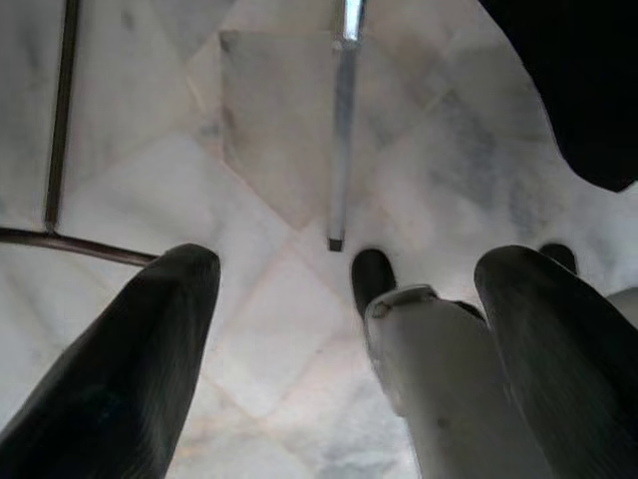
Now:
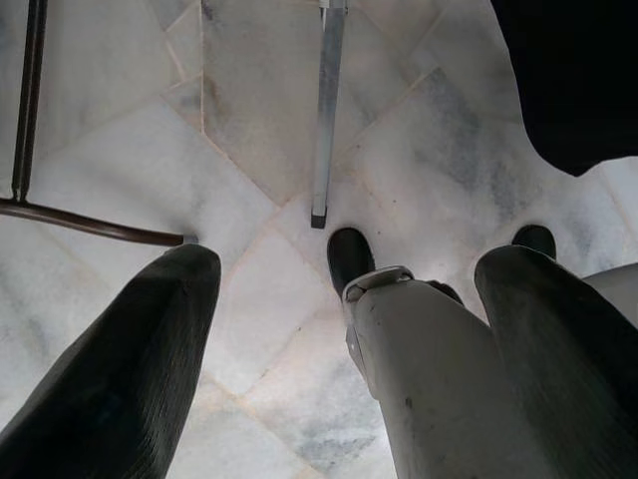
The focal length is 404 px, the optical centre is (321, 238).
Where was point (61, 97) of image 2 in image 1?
[88, 131]
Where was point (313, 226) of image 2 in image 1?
[331, 249]
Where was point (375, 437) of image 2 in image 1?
[396, 461]
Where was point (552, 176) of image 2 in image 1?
[572, 193]
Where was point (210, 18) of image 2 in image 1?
[227, 51]
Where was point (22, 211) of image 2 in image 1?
[54, 242]
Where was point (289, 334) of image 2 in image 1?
[309, 357]
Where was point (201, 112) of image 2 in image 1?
[220, 140]
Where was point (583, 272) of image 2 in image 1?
[608, 290]
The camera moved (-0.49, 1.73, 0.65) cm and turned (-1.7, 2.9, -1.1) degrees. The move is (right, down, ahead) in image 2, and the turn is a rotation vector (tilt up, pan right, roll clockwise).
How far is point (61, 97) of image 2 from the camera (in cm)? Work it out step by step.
In image 1: (88, 131)
Lens distortion: small
Without the rotation = (88, 131) rotated by (1.7, -2.9, 1.1) degrees = (60, 110)
Disparity in y = 110 - 97 = 13 px
Pixels from centre = 110 - 238 = -128 px
Depth = (focal length × move down - pixels from centre × move ahead) / disparity = (404 × 1.73 - (-128) × 0.65) / 13 = (698.92 - (-83.2)) / 13 = 782.12 / 13 = 60.2 cm
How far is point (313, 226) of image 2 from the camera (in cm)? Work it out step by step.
In image 1: (331, 249)
Lens distortion: small
Without the rotation = (331, 249) rotated by (1.7, -2.9, 1.1) degrees = (310, 237)
Disparity in y = 237 - 226 = 11 px
Pixels from centre = 237 - 238 = -1 px
Depth = (focal length × move down - pixels from centre × move ahead) / disparity = (404 × 1.73 - (-1) × 0.65) / 11 = (698.92 - (-0.65)) / 11 = 699.57 / 11 = 63.6 cm
